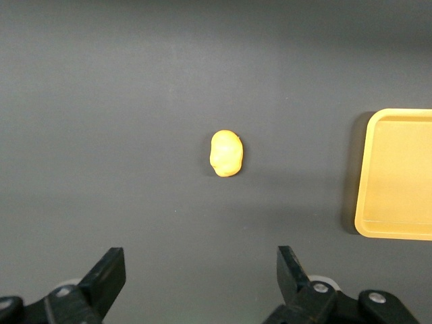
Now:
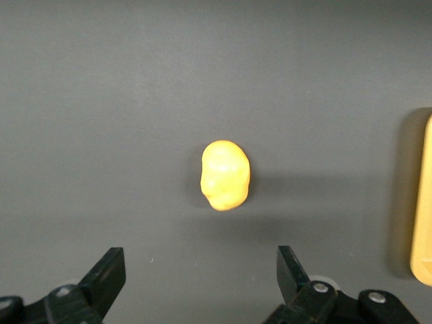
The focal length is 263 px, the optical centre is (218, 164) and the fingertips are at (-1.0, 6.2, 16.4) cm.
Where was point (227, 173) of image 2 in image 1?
[227, 152]
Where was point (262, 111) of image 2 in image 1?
[254, 110]
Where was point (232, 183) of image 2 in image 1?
[230, 158]
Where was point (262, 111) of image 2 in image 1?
[254, 111]
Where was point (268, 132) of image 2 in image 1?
[258, 126]
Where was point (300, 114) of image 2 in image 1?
[281, 114]
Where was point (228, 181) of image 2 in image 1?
[228, 157]
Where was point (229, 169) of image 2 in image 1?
[229, 149]
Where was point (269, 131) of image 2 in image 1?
[258, 126]
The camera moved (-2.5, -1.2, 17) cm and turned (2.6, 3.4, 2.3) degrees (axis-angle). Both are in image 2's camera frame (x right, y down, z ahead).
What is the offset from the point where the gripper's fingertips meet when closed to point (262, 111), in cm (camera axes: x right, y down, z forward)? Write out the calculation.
Same point in image 1: (254, 110)
Lens distortion: small
Corrected for the turn = (254, 110) rotated by (-2.6, -3.4, -2.3) degrees = (236, 122)
Shift in x = 236 - 262 = -26 px
Pixels from centre = 236 - 218 = 18 px
Depth = (focal length · move right - pixels from centre · move ahead) / shift = (263 · (-2.5) - 18 · 17) / (-26) = (-657.5 - 306) / (-26) = -963.5 / (-26) = 37.1 cm
Right of the camera ≈ 6.3 cm
Down from the camera ≈ -7.6 cm
Offset = (right, down, depth) - fingertips = (6.3, -7.6, 37.1) - (-1.0, 6.2, 16.4) = (7.3, -13.8, 20.7) cm
Between the fingers? no
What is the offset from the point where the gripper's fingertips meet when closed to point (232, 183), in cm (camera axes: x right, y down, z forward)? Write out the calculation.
Same point in image 1: (230, 158)
Lens distortion: small
Corrected for the turn = (230, 158) rotated by (-2.6, -3.4, -2.3) degrees = (214, 170)
Shift in x = 214 - 232 = -18 px
Pixels from centre = 214 - 218 = -4 px
Depth = (focal length · move right - pixels from centre · move ahead) / shift = (263 · (-2.5) - (-4) · 17) / (-18) = (-657.5 - (-68)) / (-18) = -589.5 / (-18) = 32.8 cm
Right of the camera = (x - centre x) · depth / focal length = (232 - 218) · 32.8 / 263 = 1.7 cm
Down from the camera = (y - centre y) · depth / focal length = (183 - 164) · 32.8 / 263 = 2.4 cm
Offset = (right, down, depth) - fingertips = (1.7, 2.4, 32.8) - (-1.0, 6.2, 16.4) = (2.7, -3.8, 16.4) cm
Between the fingers? no
